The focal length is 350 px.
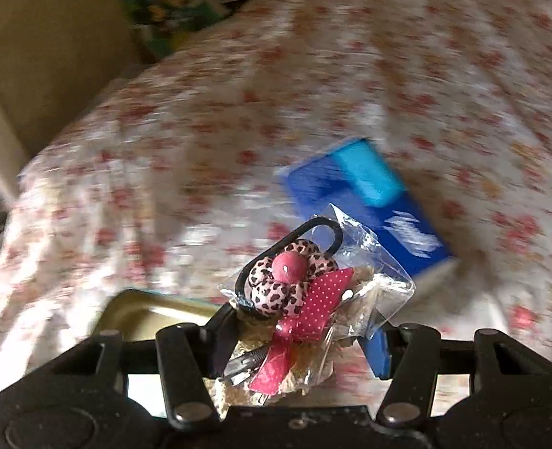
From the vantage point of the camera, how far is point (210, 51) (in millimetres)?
577

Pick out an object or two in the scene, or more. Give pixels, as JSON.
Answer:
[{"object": "bagged hair tie", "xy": [291, 278]}]

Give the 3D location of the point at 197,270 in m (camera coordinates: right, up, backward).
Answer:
(-0.085, -0.049, -0.375)

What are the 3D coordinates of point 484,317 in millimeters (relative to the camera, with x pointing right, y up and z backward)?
(179, -81, -264)

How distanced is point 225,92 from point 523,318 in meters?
0.457

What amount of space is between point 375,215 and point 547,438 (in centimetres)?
25.4

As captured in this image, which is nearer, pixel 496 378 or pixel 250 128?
pixel 496 378

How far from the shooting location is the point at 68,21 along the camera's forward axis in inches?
19.42

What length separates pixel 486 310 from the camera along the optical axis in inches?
10.46

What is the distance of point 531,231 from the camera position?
0.961 ft

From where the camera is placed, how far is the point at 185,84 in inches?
20.09

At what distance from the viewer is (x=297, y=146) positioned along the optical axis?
1.482ft

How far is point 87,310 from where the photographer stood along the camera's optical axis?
14.88 inches

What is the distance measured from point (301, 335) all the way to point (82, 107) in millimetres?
642

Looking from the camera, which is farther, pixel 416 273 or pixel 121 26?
pixel 121 26

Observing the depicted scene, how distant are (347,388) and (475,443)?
256mm

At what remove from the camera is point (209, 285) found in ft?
1.184

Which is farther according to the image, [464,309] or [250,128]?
[250,128]
